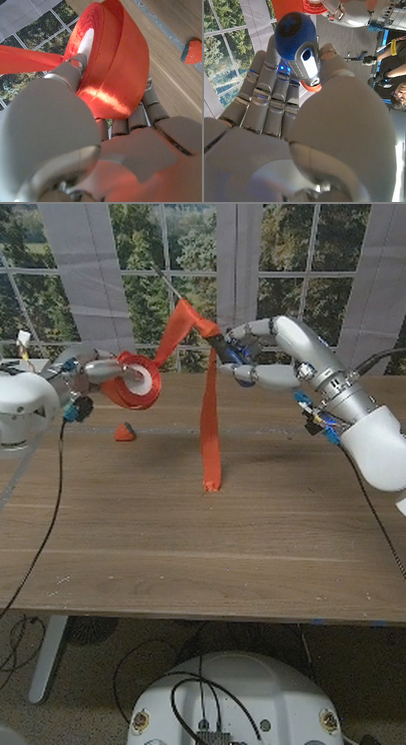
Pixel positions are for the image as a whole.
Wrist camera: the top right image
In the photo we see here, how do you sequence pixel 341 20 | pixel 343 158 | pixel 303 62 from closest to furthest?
pixel 343 158
pixel 303 62
pixel 341 20

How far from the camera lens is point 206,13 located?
0.390m

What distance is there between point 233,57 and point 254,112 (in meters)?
0.498

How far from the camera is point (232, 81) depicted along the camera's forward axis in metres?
0.503

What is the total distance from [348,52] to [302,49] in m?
2.032

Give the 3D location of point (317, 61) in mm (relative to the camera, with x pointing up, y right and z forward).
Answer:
(31, 10, 108)

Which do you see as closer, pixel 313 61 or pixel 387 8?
pixel 313 61

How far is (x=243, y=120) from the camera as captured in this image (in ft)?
0.312

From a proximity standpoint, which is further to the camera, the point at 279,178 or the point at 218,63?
the point at 218,63

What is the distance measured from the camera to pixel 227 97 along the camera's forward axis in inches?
19.49

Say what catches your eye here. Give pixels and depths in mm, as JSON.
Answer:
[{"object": "blue-handled screwdriver", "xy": [298, 51], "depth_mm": 90}]

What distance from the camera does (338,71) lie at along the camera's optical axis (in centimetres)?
9.0

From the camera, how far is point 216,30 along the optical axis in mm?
423

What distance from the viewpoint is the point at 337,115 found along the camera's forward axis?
0.191 ft

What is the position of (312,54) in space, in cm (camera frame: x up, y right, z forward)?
(3.2, 0.4, 9.7)

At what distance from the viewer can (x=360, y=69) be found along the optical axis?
1.958 meters

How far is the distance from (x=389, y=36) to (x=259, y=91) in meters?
1.913

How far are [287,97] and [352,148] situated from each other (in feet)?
0.281
